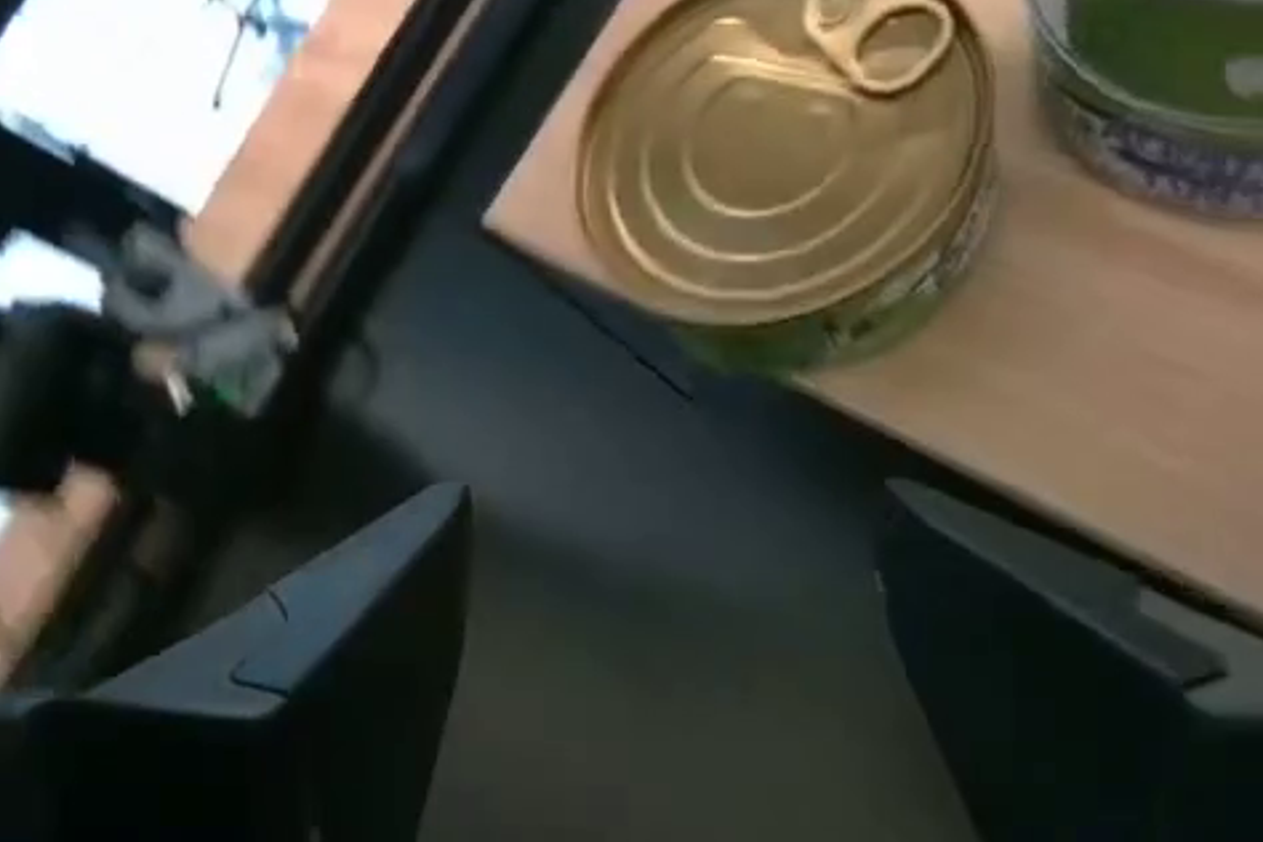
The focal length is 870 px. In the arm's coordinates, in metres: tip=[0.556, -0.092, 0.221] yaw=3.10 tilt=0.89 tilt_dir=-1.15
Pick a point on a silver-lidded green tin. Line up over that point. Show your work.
Silver-lidded green tin: at (1240, 49)
Spot straight below the gripper: (958, 661)
Gap right in the picture ≈ 0.076 m
Gap up in the picture ≈ 0.061 m
Picture right, in the arm's axes = (cos(yaw), sin(yaw)) = (cos(3.10), sin(3.10)) = (-0.999, 0.042)
Picture up, in the arm's axes = (-sin(yaw), cos(yaw)) = (-0.042, -0.999)
Move = gap right × picture right + gap up × picture up = 0.076 × (-0.999, 0.042) + 0.061 × (-0.042, -0.999) = (-0.078, -0.058) m
New position = tip + move = (0.556, -0.092) + (-0.078, -0.058) = (0.478, -0.150) m
Distance to move = √((-0.078)² + (-0.058)²) = 0.097 m
Lined up to begin with (within 0.02 m)? 0.097 ≥ 0.02, so no
